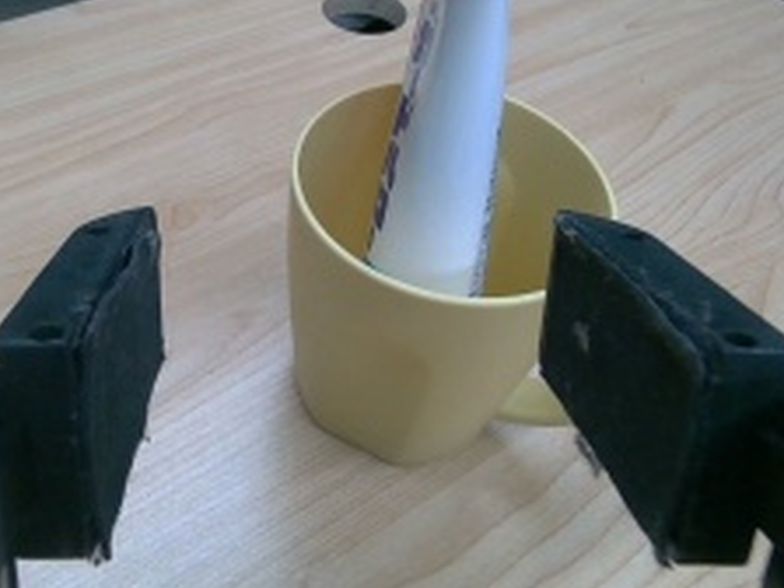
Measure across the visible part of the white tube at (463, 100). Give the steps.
True size: about 2.6 cm
Opposite edges: (404, 91), (501, 106)
Size in the image = sqrt((501 - 404)^2 + (106 - 91)^2) = 98 px
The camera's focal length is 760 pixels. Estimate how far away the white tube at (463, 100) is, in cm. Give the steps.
Distance from the camera = focal length * true size / size in the image = 760 * 2.6 / 98 = 20.2 cm
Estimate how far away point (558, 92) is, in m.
0.400
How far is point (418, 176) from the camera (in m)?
0.202
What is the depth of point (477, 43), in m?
0.182
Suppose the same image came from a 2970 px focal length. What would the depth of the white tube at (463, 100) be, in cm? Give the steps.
Distance from the camera = focal length * true size / size in the image = 2970 * 2.6 / 98 = 78.8 cm
